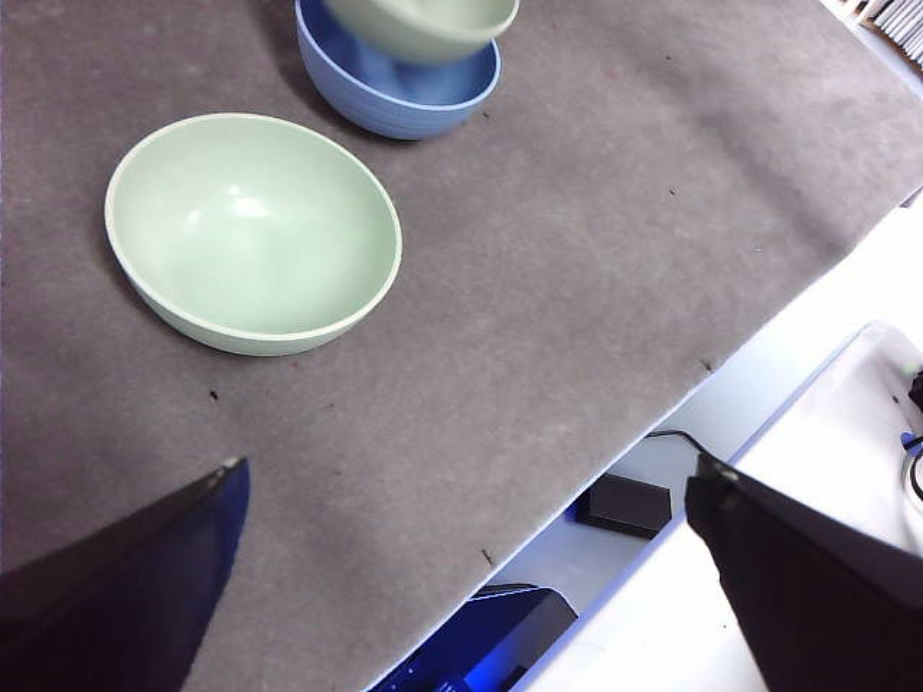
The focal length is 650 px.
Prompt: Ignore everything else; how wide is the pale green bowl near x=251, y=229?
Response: Probably around 0.134 meters.

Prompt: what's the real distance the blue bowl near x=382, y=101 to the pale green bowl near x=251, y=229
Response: Around 0.113 meters, point to point.

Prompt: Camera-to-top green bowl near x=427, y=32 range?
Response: 0.402 meters, roughly.

